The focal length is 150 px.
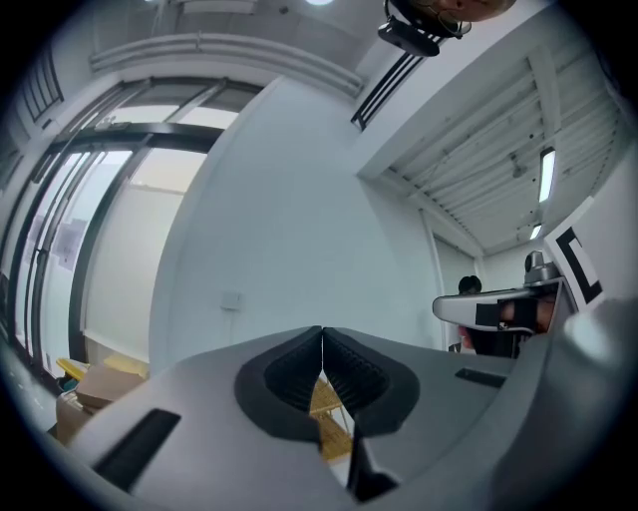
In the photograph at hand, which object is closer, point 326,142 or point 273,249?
point 273,249

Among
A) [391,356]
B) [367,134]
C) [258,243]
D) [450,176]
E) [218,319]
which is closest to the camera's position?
[391,356]

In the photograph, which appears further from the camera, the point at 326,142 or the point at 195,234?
the point at 326,142

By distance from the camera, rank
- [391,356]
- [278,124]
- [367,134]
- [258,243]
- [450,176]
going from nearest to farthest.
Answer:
[391,356] < [258,243] < [278,124] < [367,134] < [450,176]

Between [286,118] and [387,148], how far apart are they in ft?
3.35

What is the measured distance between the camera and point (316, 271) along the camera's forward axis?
0.85 meters

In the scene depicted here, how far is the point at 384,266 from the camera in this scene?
1115 millimetres

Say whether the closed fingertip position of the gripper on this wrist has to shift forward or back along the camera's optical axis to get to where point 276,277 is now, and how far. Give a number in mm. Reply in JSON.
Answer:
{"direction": "forward", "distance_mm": 630}

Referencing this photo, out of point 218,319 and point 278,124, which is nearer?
point 218,319

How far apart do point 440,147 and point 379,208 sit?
104.0 centimetres

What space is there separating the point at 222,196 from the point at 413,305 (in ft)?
5.30

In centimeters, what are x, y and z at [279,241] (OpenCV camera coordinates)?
(-22.8, -6.8, 80.4)

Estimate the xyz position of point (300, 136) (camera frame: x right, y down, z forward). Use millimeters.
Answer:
(-189, -1073, 1164)

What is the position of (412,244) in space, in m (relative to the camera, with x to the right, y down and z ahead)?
(0.953, -0.099, 1.436)

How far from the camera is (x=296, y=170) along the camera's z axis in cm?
100.9

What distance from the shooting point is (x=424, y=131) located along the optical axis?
0.84 meters

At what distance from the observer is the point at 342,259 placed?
0.95 meters

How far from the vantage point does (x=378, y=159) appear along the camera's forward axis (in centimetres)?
116.2

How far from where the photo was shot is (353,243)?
1039mm

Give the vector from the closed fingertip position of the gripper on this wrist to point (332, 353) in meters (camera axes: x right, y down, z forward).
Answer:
(0.000, 0.017, -0.016)

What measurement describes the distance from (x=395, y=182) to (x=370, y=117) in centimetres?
106.1

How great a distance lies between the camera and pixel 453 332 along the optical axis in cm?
172.2

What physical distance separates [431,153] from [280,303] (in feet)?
6.71

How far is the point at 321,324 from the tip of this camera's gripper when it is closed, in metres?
0.73

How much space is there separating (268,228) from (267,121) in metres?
1.10

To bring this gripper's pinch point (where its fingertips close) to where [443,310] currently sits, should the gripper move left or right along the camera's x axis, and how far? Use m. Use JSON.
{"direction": "right", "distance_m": 0.122}

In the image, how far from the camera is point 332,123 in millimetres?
1541
